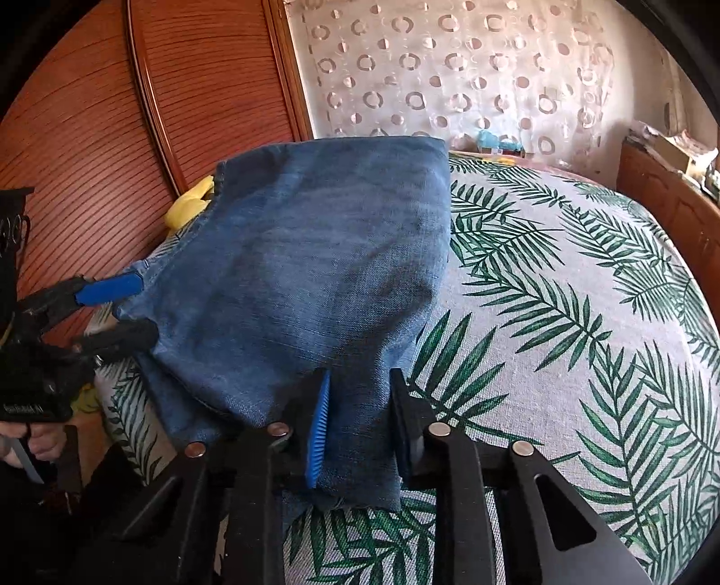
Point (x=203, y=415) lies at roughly 0.13 m from the camera.
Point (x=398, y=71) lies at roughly 1.44 m from the camera.
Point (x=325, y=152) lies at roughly 0.24 m from the camera.
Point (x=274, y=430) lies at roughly 0.08 m from the camera.
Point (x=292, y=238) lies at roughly 0.19 m from the camera.
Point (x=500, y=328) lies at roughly 0.15 m from the camera.
